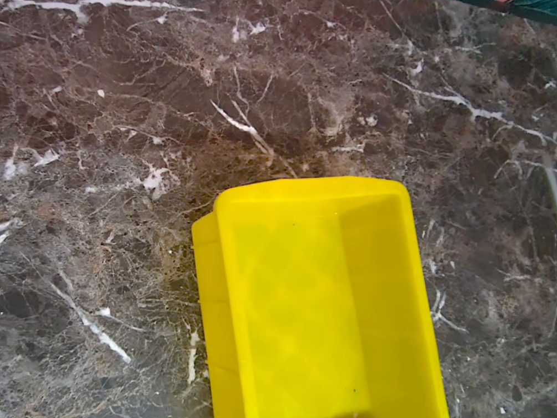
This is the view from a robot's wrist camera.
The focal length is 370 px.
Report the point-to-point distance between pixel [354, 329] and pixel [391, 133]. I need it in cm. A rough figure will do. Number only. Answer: 21
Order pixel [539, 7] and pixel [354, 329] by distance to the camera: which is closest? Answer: pixel [354, 329]
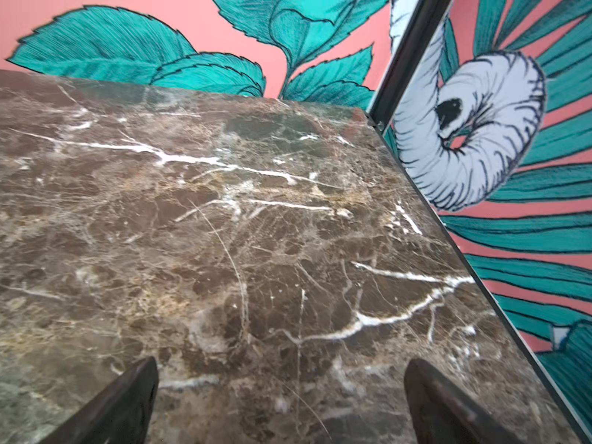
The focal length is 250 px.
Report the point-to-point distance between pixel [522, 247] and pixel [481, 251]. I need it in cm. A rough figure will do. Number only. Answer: 4
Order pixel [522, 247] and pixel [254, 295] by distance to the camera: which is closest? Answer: pixel [254, 295]
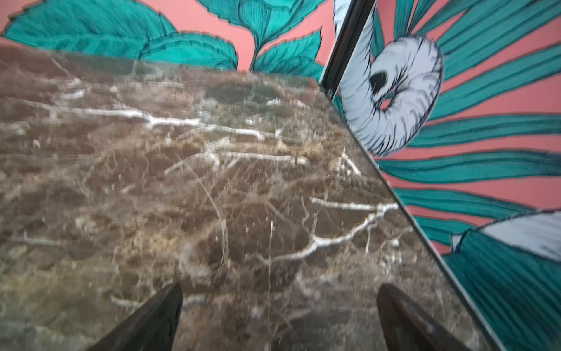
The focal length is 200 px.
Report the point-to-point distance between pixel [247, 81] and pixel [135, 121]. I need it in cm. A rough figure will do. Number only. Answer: 18
